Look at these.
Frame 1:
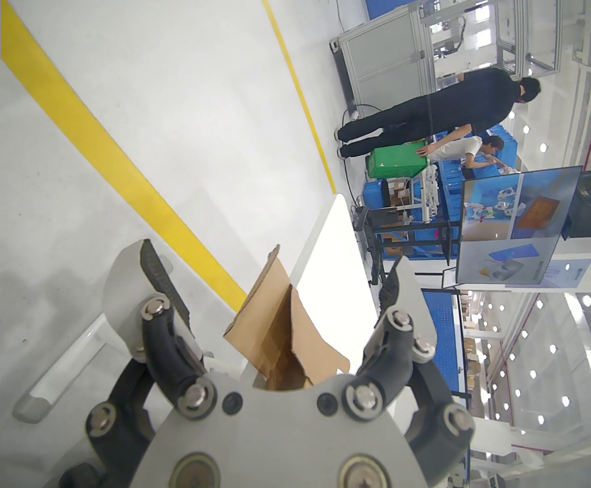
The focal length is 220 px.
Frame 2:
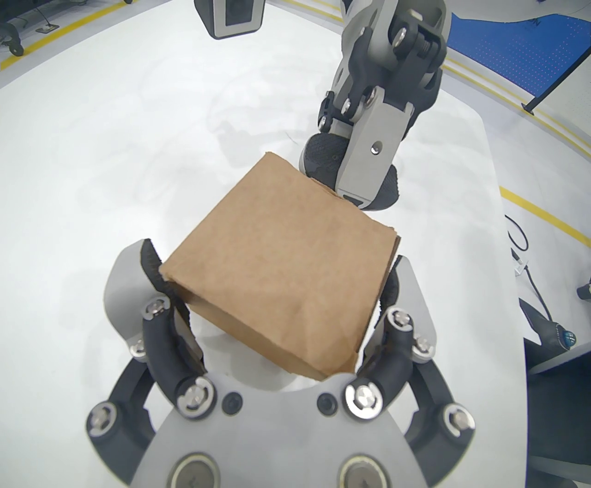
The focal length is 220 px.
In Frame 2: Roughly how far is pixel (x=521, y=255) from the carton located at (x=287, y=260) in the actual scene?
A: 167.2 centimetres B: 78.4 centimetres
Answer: A
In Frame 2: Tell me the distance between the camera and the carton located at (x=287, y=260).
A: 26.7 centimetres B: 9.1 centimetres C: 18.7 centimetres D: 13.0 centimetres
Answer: B
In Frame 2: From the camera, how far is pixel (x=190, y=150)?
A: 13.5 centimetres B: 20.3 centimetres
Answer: B
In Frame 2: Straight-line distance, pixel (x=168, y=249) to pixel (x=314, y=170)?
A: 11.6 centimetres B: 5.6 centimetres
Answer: A
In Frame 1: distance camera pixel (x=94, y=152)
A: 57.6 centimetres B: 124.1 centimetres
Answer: A
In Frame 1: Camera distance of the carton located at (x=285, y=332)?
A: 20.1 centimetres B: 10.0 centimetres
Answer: A
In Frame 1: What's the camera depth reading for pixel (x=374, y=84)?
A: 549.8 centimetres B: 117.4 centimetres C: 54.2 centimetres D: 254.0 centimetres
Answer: D
